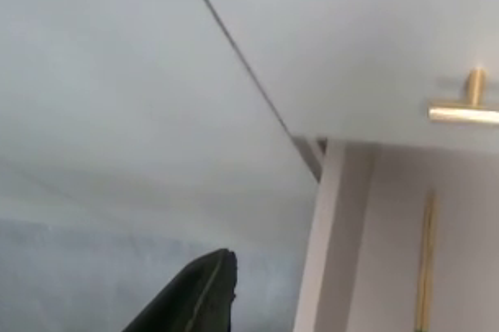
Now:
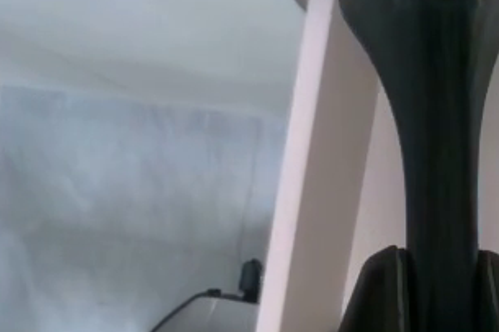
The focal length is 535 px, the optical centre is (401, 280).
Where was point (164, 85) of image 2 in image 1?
[160, 221]
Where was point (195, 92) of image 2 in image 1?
[188, 227]
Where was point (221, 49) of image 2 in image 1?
[232, 197]
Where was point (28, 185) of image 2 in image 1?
out of view
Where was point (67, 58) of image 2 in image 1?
[79, 199]
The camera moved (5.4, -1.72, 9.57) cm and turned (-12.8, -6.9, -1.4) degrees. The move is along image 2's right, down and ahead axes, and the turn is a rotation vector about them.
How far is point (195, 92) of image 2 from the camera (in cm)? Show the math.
In image 1: (188, 227)
Lens distortion: small
Corrected for the turn = (188, 227) rotated by (12.8, 6.9, 1.4) degrees = (254, 102)
Disparity in x = 254 - 195 = 59 px
Pixels from centre = 254 - 401 = -147 px
Depth = (focal length * move right - pixels from centre * move ahead) / disparity = (535 * 5.4 - (-147) * 9.57) / 59 = (2889 - (-1406.79)) / 59 = 4295.79 / 59 = 72.8 cm
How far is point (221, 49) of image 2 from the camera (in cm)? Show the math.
In image 1: (232, 197)
Lens distortion: small
Corrected for the turn = (232, 197) rotated by (12.8, 6.9, 1.4) degrees = (296, 69)
Disparity in x = 296 - 221 = 75 px
Pixels from centre = 296 - 401 = -105 px
Depth = (focal length * move right - pixels from centre * move ahead) / disparity = (535 * 5.4 - (-105) * 9.57) / 75 = (2889 - (-1004.85)) / 75 = 3893.85 / 75 = 51.9 cm
